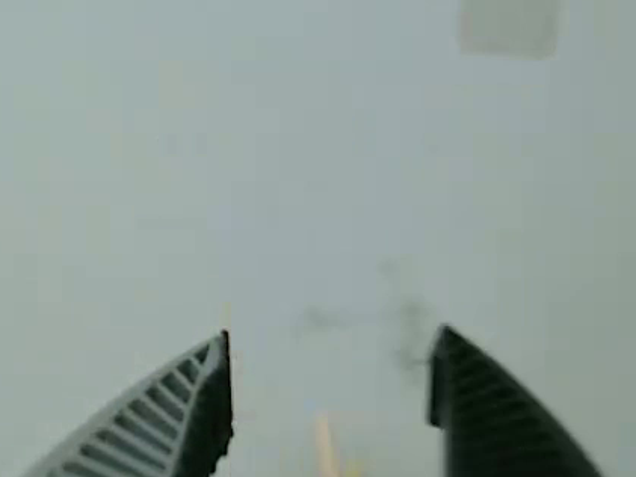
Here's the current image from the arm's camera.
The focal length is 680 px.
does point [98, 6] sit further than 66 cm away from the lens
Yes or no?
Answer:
No
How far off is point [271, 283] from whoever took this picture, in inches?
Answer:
14.3 in
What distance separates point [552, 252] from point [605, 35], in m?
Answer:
0.118 m
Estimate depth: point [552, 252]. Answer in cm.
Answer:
37.9 cm
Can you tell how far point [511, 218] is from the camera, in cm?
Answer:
37.3 cm
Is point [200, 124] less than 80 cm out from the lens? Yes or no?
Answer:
Yes
